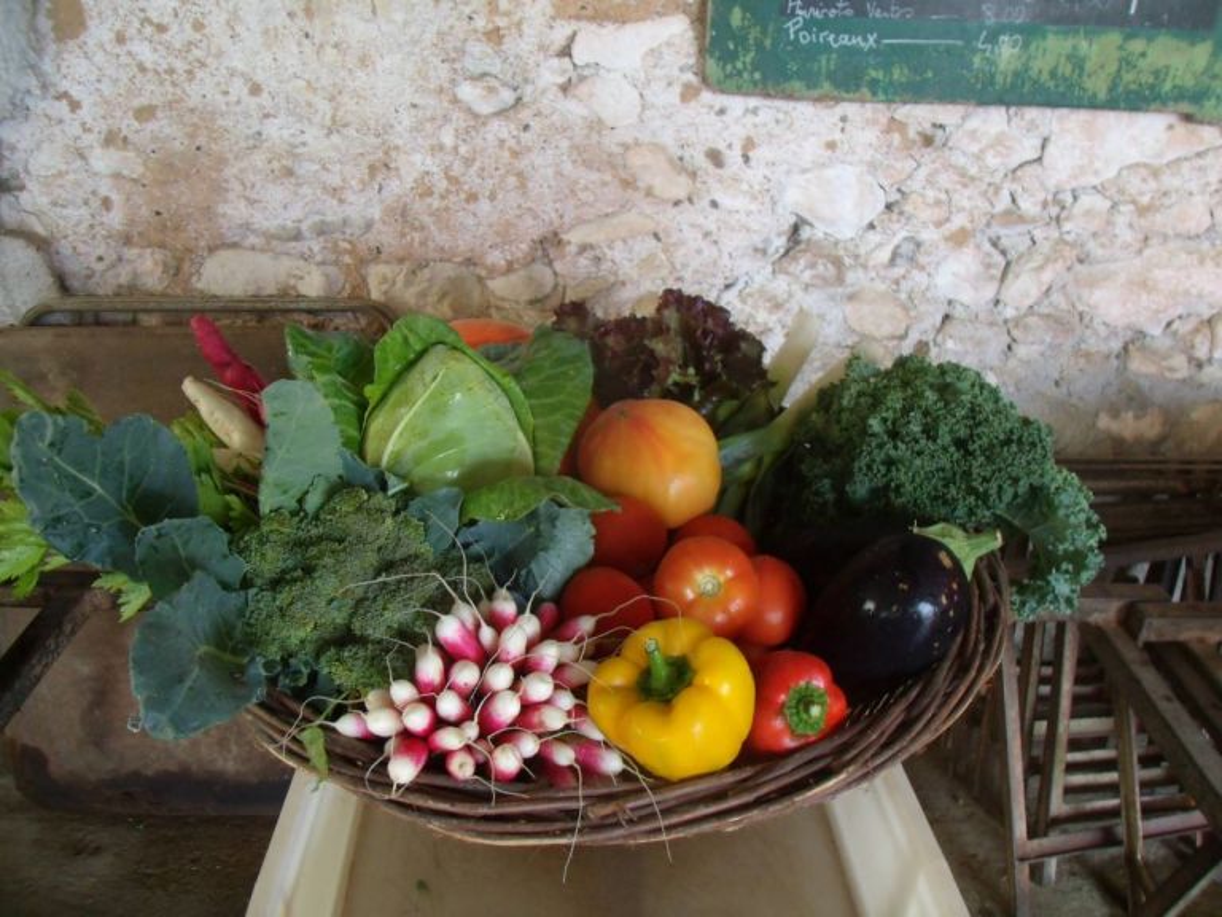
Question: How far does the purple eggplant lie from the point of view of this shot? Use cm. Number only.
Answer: 66.3

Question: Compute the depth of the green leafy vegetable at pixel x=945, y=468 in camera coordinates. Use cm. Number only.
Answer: 74.6

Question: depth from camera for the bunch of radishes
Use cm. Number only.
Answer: 63.9

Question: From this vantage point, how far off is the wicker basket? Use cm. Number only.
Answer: 62.4

